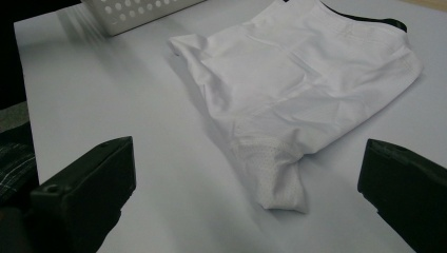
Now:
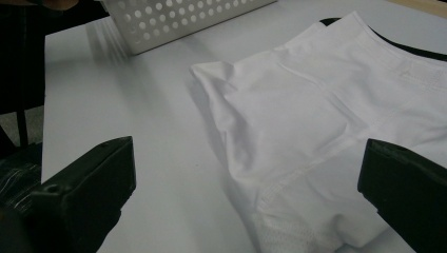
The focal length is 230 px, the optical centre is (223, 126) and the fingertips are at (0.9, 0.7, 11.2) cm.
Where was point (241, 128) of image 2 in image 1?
[217, 83]
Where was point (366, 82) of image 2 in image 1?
[319, 43]
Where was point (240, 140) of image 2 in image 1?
[217, 91]
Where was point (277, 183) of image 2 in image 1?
[249, 115]
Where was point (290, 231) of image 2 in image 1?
[261, 143]
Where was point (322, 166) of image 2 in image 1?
[285, 102]
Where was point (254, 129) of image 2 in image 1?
[228, 84]
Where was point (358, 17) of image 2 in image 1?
out of view
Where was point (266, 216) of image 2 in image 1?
[241, 138]
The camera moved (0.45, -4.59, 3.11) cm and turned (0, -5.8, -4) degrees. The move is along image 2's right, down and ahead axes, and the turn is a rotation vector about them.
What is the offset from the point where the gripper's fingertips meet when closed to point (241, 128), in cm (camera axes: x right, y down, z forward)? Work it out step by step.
In image 1: (217, 83)
Lens distortion: small
With the camera's turn undone = (217, 83) rotated by (0, 5.8, 4) degrees = (243, 83)
Disparity in y = 83 - 128 = -45 px
Pixels from centre = 83 - 126 = -43 px
Depth = (focal length × move down - pixels from centre × move ahead) / disparity = (230 × (-4.59) - (-43) × 3.11) / (-45) = (-1055.7 - (-133.73)) / (-45) = -921.97 / (-45) = 20.5 cm
Right of the camera = (x - centre x) × depth / focal length = (241 - 223) × 20.5 / 230 = 1.6 cm
Down from the camera = (y - centre y) × depth / focal length = (128 - 126) × 20.5 / 230 = 0.2 cm
Offset = (right, down, depth) - fingertips = (1.6, 0.2, 20.5) - (0.9, 0.7, 11.2) = (0.7, -0.5, 9.3) cm
Between the fingers? no
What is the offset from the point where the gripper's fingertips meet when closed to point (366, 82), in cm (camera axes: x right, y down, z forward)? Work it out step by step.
In image 1: (319, 43)
Lens distortion: small
With the camera's turn undone = (319, 43) rotated by (0, 5.8, 4) degrees = (354, 47)
Disparity in y = 47 - 82 = -35 px
Pixels from centre = 47 - 126 = -79 px
Depth = (focal length × move down - pixels from centre × move ahead) / disparity = (230 × (-4.59) - (-79) × 3.11) / (-35) = (-1055.7 - (-245.69)) / (-35) = -810.01 / (-35) = 23.1 cm
Right of the camera = (x - centre x) × depth / focal length = (366 - 223) × 23.1 / 230 = 14.4 cm
Down from the camera = (y - centre y) × depth / focal length = (82 - 126) × 23.1 / 230 = -4.4 cm
Offset = (right, down, depth) - fingertips = (14.4, -4.4, 23.1) - (0.9, 0.7, 11.2) = (13.5, -5.1, 11.9) cm
Between the fingers? no
